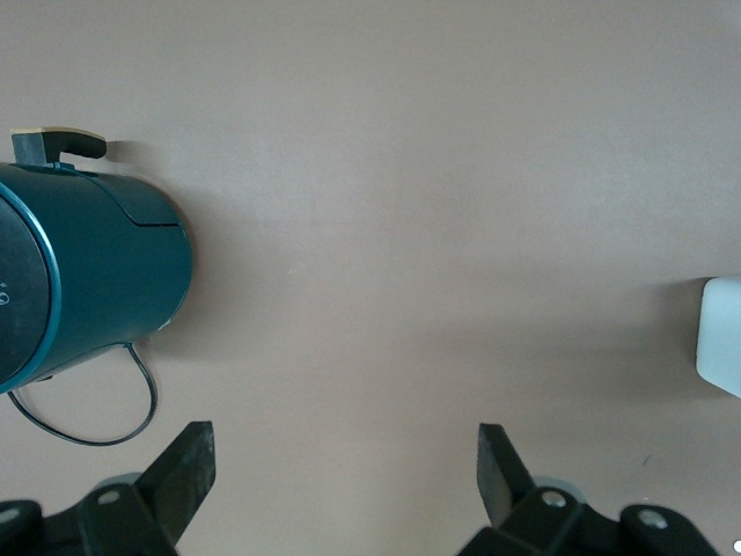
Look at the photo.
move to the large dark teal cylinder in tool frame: Left by 255 millimeters / up by 61 millimeters / forward by 267 millimeters
